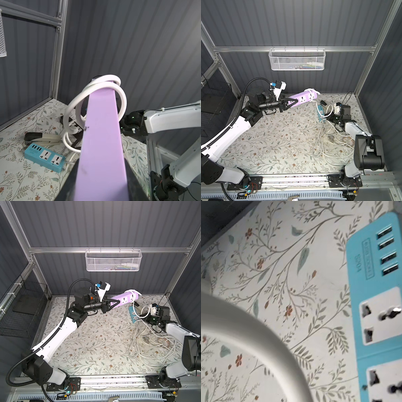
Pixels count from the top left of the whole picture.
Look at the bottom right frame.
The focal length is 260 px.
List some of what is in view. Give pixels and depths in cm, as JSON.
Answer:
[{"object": "blue power strip", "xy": [393, 346], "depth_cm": 17.2}]

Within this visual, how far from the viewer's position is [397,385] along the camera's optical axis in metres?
0.163

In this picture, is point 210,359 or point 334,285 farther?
point 210,359

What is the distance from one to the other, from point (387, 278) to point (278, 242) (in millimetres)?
211

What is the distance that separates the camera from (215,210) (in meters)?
0.541

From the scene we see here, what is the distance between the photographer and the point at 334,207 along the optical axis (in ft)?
1.013

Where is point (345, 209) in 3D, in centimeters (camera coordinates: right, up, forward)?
(4.8, 8.9, 29.6)

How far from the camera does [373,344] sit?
184 mm

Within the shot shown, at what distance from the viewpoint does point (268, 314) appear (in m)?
0.340

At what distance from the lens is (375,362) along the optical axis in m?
0.177

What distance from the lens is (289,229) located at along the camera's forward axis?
0.362 meters

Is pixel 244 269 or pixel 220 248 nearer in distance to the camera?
pixel 244 269

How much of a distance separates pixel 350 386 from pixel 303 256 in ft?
0.528

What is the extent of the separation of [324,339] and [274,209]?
220mm

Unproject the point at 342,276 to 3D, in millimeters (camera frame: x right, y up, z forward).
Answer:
(41, 21, 268)

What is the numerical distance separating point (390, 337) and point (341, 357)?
0.071 metres

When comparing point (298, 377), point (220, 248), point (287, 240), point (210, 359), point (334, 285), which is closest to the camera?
point (298, 377)

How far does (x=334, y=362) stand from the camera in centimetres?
24.2
